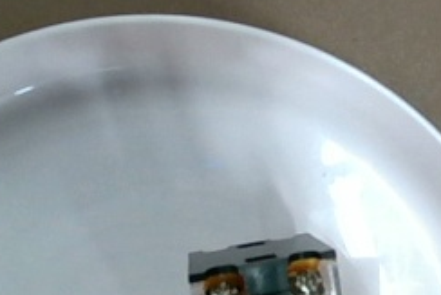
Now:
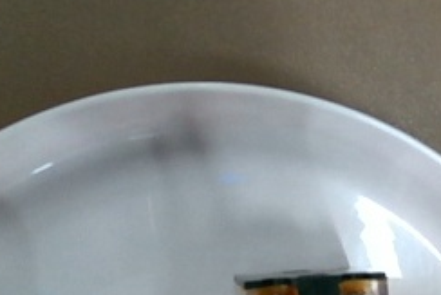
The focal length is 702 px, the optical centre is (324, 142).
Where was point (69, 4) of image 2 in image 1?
out of view
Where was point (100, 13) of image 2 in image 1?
out of view
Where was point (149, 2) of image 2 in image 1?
out of view
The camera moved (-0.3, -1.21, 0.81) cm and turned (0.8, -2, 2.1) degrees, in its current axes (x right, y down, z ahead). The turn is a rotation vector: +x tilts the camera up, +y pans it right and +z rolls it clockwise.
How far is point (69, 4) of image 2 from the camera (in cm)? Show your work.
Match in image 1: out of view, so can't triangulate
Depth by eye ≈ 16.3 cm
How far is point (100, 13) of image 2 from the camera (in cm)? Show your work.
Match in image 1: out of view, so can't triangulate
Depth by eye ≈ 16.4 cm
